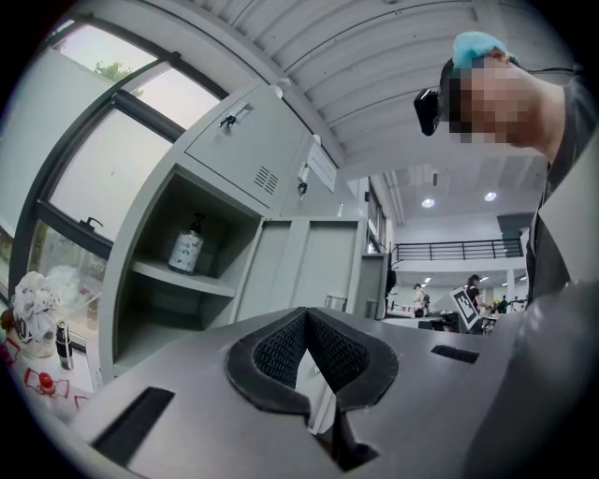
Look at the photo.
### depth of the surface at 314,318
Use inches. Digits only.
3.7

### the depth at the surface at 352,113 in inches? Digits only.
45.3

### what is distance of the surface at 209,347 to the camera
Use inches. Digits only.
2.0

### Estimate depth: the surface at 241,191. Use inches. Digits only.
12.5

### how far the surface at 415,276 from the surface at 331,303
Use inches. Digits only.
251.7

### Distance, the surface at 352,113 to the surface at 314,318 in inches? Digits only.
70.6

